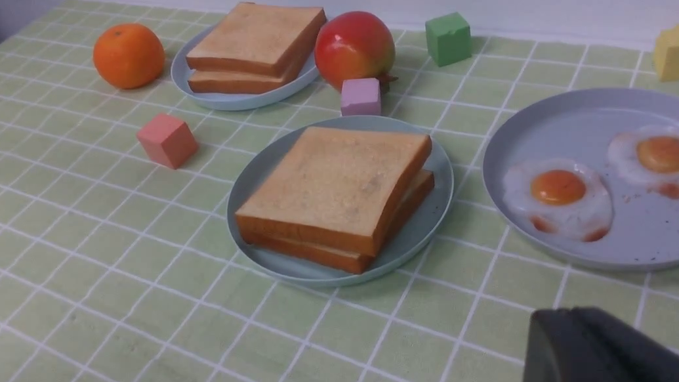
Question: How far off is the surface at <159, 277> from whoever took this picture in cm? Round it. Write numbers in words.
Answer: Forty-eight centimetres.

Question: Estimate the camera's range to the surface at <188, 319>. Give it in cm. Round it. Write numbers in words.
Answer: Forty-four centimetres.

Question: How far is the surface at <493, 126> from where the picture was taken in cm? Round it. Write numbers in words.
Answer: Fifty-three centimetres.

Question: What's the as-the-crow-flies distance from the surface at <20, 23> to the surface at <552, 153> in cm? Round it. Write numbers in words.
Answer: Ninety-six centimetres.

Question: The surface at <20, 23> or the surface at <331, 142>, which one's closer?
Answer: The surface at <331, 142>.

Question: What depth would a depth sensor at the camera report for the surface at <582, 154> in cm? Round it. Write numbers in words.
Answer: Forty-eight centimetres.

Question: Does the surface at <552, 153> sit beyond the 100 centimetres mark from the camera?
Answer: Nope.

